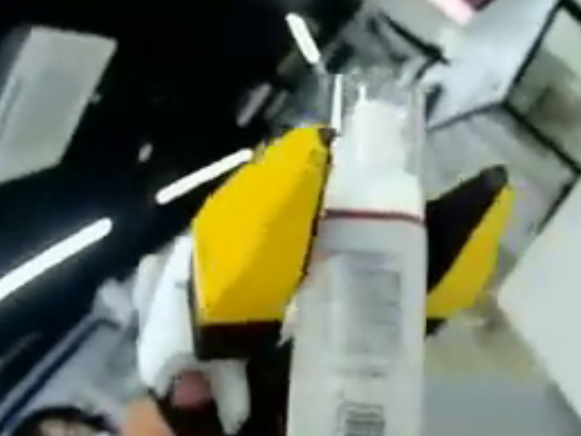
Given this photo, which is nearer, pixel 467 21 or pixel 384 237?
pixel 384 237

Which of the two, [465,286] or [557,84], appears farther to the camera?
[557,84]

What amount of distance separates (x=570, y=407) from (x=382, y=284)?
282 millimetres

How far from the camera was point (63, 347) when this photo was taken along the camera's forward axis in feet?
15.774

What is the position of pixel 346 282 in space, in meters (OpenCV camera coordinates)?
(0.012, 0.014, 0.103)

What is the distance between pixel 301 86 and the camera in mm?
5183

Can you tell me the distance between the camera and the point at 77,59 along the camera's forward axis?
2.383 metres

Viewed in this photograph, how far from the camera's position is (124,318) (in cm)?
492.0

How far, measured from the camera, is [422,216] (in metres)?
0.111

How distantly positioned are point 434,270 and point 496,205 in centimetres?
2.2

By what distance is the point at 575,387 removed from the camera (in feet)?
0.918

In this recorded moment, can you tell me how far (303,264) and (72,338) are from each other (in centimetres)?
554.7

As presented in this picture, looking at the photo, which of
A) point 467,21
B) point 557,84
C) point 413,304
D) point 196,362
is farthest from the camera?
point 557,84

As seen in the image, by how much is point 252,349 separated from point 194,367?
25 mm

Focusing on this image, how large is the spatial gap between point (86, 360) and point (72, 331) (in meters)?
0.374

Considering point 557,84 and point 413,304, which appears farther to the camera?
point 557,84

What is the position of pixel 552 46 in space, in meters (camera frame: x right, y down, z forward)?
(1.008, -0.706, 1.588)

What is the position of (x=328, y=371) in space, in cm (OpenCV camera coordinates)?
(0.7, 3.1, 9.2)

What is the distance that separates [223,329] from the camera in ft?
0.347

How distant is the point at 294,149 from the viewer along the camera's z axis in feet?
0.287

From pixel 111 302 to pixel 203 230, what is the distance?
207.29 inches

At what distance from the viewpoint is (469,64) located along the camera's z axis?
666 mm

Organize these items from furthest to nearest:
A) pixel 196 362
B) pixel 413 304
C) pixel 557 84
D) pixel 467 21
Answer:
pixel 557 84 > pixel 467 21 > pixel 196 362 > pixel 413 304
